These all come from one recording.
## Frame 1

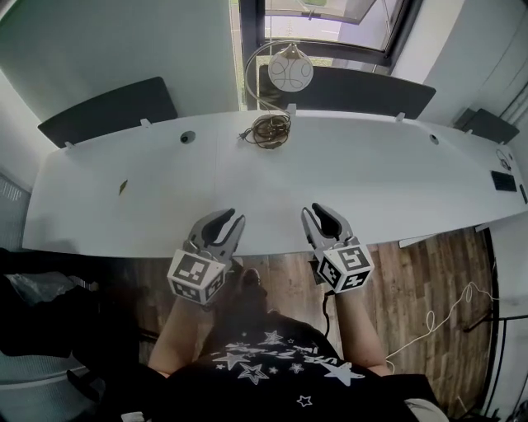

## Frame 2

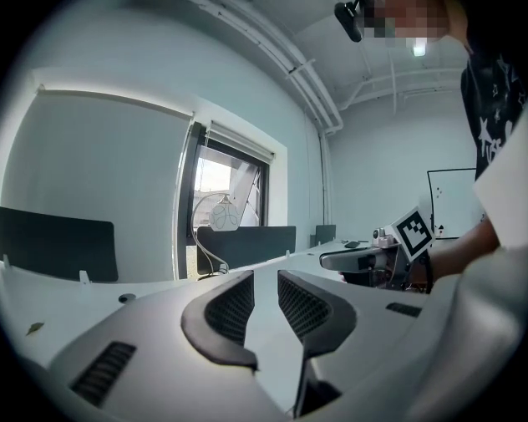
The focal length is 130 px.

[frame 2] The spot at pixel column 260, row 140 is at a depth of 1.030 m.
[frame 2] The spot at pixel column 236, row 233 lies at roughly 0.656 m from the camera.
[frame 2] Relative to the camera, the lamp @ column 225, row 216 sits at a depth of 0.453 m.
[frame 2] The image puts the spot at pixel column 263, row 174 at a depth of 1.292 m.
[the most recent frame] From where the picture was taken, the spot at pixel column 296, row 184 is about 1.276 m away.
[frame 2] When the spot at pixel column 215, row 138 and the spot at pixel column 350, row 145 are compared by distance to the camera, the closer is the spot at pixel column 215, row 138.
